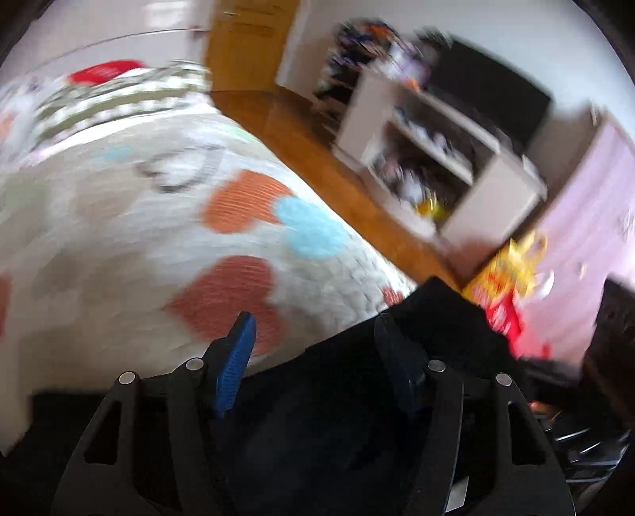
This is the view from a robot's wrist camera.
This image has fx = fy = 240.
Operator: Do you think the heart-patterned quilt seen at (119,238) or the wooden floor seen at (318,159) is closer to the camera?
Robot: heart-patterned quilt
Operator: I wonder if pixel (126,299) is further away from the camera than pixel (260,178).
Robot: No.
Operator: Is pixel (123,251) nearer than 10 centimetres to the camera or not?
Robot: No.
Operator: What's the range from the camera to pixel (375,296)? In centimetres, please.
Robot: 25
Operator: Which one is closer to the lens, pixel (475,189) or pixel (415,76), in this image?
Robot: pixel (475,189)
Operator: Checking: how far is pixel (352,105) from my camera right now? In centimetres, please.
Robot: 131
